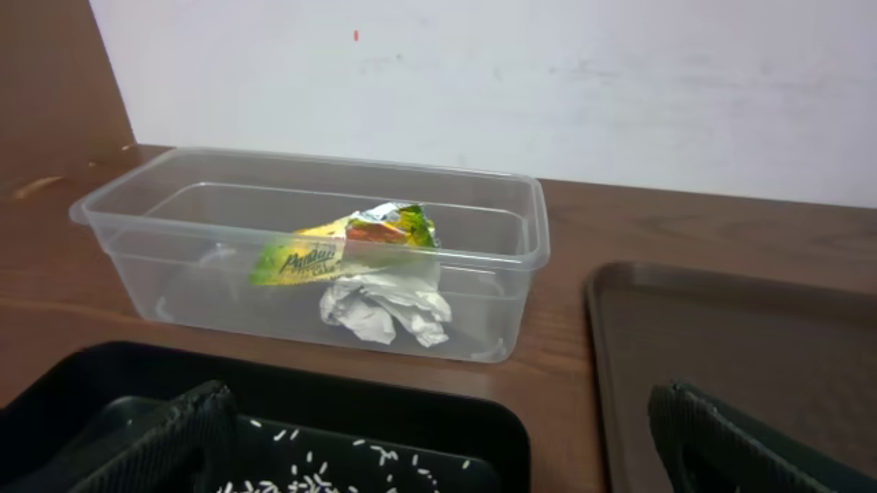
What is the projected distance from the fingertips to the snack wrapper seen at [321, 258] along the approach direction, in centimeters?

18.3 cm

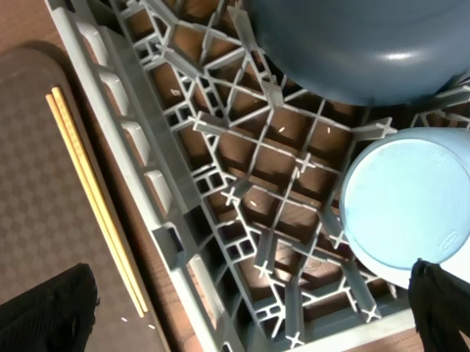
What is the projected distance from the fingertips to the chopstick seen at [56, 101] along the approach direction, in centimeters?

24.0 cm

